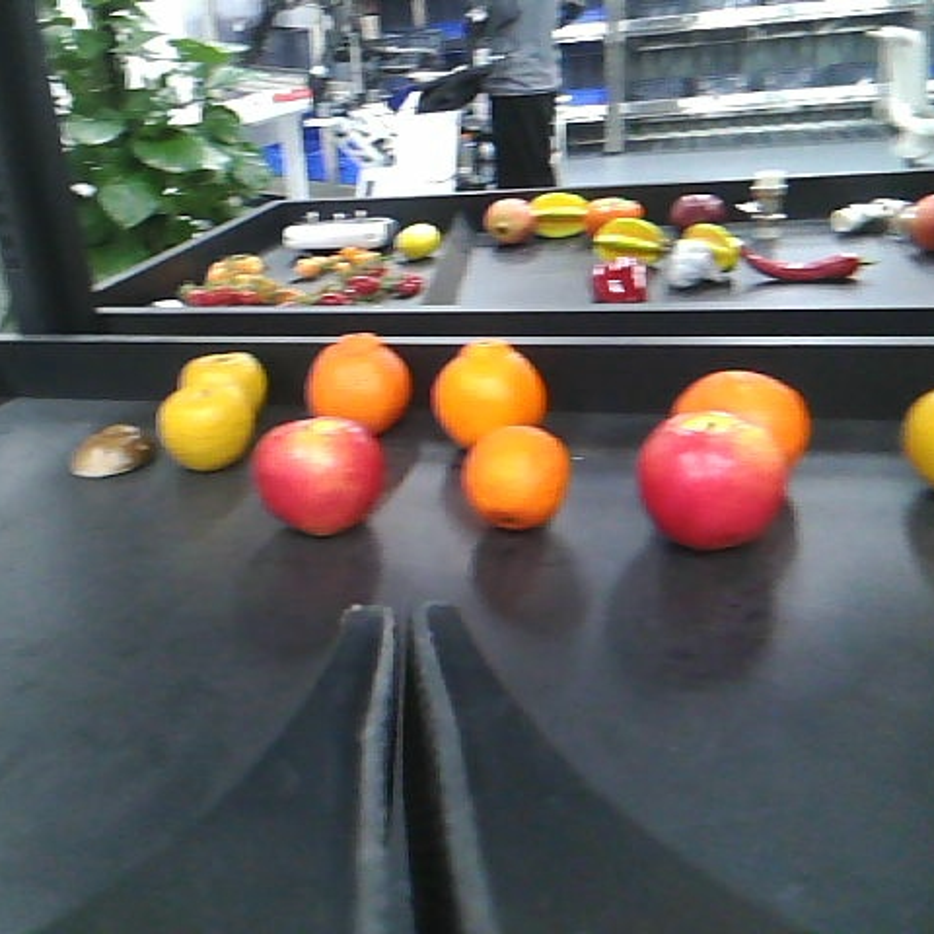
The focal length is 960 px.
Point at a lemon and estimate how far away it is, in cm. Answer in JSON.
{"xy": [207, 423], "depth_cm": 84.8}
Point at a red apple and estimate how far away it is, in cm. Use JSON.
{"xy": [318, 467], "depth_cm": 70.4}
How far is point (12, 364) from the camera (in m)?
1.106
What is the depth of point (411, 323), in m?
1.059
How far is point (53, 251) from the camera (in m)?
1.113
